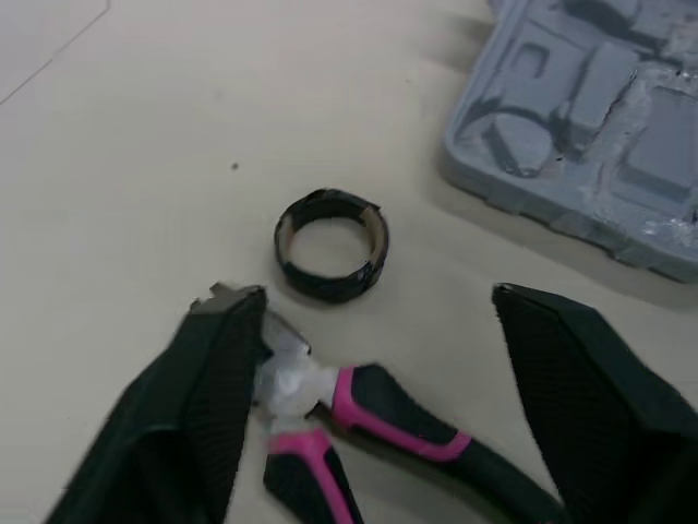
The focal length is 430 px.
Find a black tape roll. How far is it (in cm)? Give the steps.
Pixel: (323, 202)
Opposite edges: (275, 226), (383, 262)
Apparent size = sqrt((383 - 275)^2 + (262 - 226)^2) = 114 px
True size: about 4.1 cm
Distance from the camera = focal length * true size / apparent size = 430 * 4.1 / 114 = 15.5 cm
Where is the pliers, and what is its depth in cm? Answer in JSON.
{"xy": [364, 399], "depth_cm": 12.5}
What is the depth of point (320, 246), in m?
0.17
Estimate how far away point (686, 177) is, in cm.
16.9
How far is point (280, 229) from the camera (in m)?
0.16
